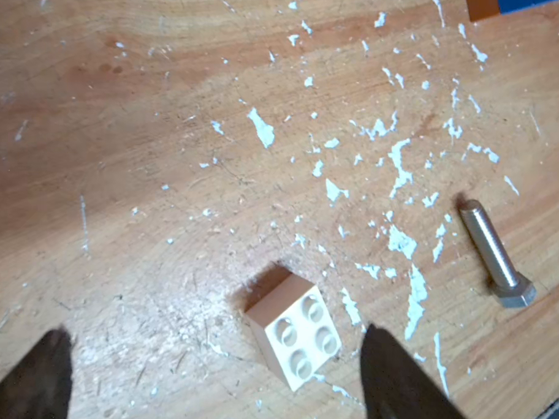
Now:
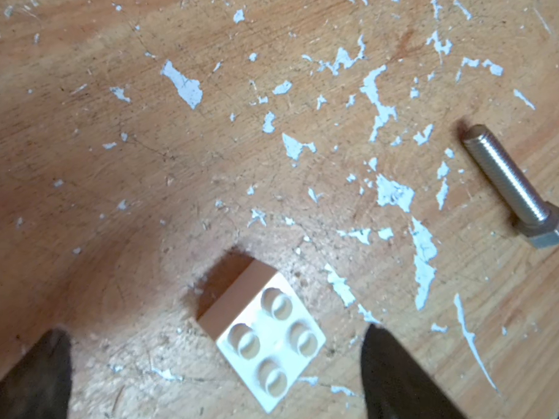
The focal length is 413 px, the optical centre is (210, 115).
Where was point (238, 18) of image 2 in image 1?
[307, 83]
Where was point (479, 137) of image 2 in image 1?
[472, 210]
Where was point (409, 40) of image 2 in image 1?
[430, 121]
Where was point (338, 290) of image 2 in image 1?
[348, 310]
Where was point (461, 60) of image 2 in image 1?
[467, 144]
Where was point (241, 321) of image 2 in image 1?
[285, 316]
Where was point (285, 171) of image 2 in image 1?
[324, 208]
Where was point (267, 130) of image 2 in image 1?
[316, 174]
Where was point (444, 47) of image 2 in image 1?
[456, 132]
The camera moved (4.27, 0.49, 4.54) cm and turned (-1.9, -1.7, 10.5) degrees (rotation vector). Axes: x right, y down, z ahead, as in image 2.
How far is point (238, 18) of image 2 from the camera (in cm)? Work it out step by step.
Same point in image 1: (307, 83)
Lens distortion: small, but non-square pixels can throw off triangulation
Estimated depth: about 17.3 cm
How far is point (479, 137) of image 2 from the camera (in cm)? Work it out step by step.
Same point in image 1: (472, 210)
Lens distortion: small, but non-square pixels can throw off triangulation
Estimated depth: about 20.4 cm
